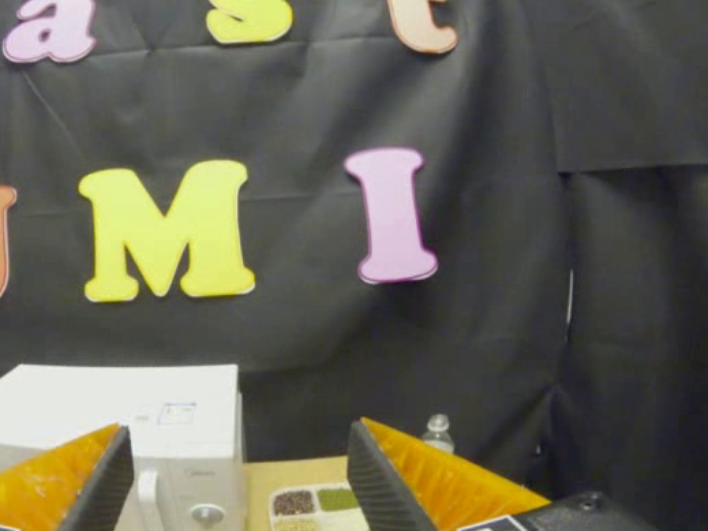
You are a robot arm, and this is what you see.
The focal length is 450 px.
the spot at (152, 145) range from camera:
782 millimetres
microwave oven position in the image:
(152, 463)
